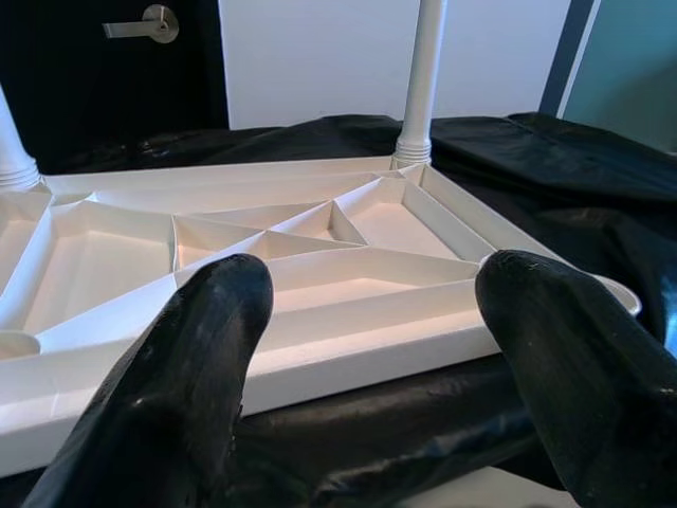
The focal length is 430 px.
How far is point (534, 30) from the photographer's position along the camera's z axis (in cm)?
91.1

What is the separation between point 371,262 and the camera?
1.153ft

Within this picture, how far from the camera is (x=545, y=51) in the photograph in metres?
0.94

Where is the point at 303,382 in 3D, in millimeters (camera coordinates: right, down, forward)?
(-24, 75, 248)

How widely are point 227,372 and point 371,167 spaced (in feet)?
1.61

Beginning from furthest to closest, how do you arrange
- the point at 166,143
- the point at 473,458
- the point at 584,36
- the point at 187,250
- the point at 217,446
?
the point at 584,36
the point at 166,143
the point at 187,250
the point at 473,458
the point at 217,446

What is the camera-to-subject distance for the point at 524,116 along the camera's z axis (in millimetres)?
927

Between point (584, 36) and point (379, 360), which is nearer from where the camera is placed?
point (379, 360)

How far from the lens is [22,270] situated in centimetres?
30.0

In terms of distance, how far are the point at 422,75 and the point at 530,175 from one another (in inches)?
8.20

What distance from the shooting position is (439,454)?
0.25 metres

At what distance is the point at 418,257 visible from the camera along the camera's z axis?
1.133 ft

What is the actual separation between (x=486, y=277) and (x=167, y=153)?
0.57m

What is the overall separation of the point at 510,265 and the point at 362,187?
40.5cm

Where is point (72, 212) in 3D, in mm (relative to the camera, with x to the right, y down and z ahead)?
(-246, -38, 381)

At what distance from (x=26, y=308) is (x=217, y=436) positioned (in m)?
0.30

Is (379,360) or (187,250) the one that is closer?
(379,360)

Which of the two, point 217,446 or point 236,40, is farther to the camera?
point 236,40

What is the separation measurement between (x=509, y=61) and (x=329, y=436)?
3.035 ft

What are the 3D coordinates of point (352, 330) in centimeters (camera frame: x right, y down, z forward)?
(0.5, 4.9, 27.5)

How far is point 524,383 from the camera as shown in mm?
86

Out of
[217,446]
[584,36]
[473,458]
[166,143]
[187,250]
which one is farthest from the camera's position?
[584,36]

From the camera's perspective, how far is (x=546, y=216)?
20.39 inches
